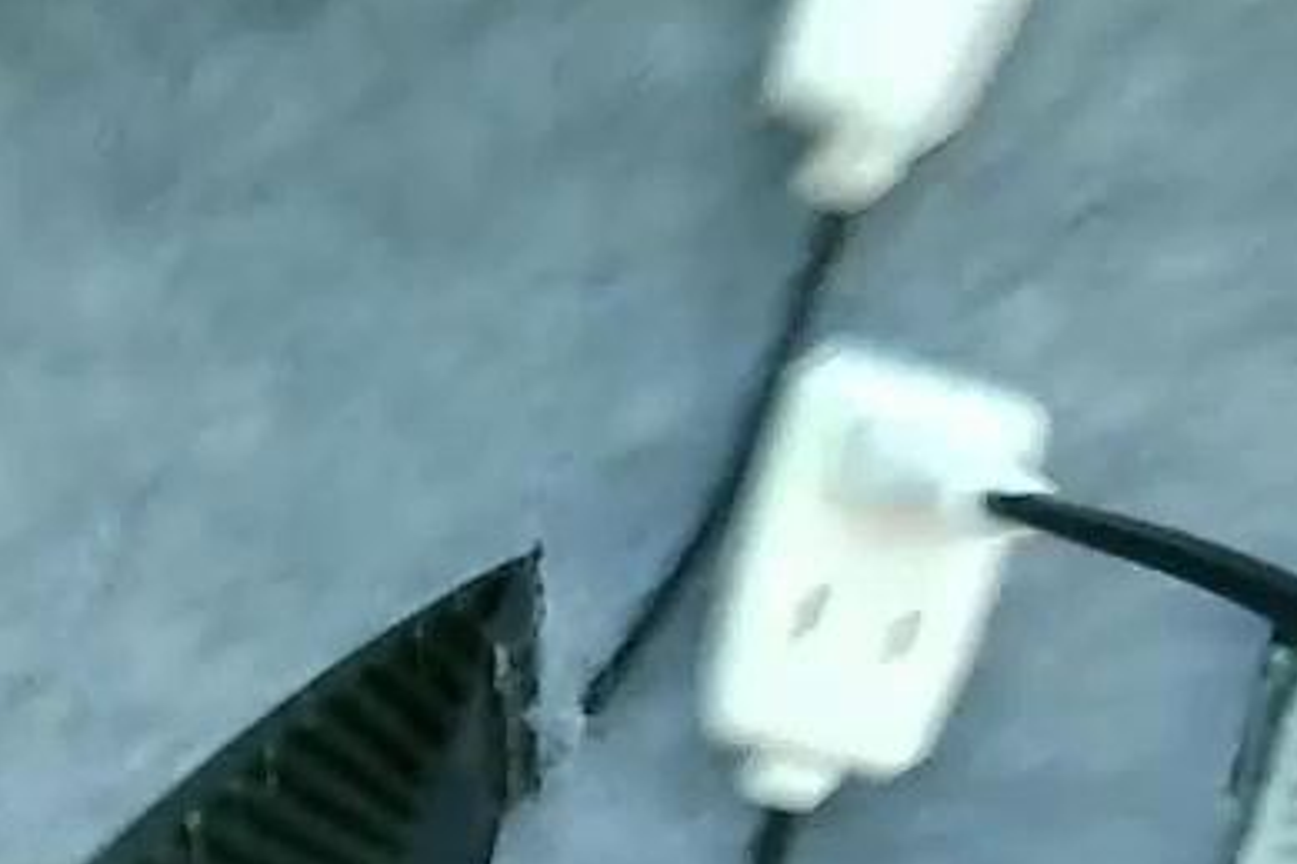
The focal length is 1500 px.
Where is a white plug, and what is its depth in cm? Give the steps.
Pixel: (861, 595)
Edges: (785, 809), (930, 373)
Apparent size = √((930 − 785)² + (809 − 373)²) = 459 px
True size ≈ 6.6 cm
Distance = focal length × true size / apparent size = 1500 × 6.6 / 459 = 21.6 cm
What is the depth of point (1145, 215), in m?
0.195
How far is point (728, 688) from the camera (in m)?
0.206
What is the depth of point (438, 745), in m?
0.110
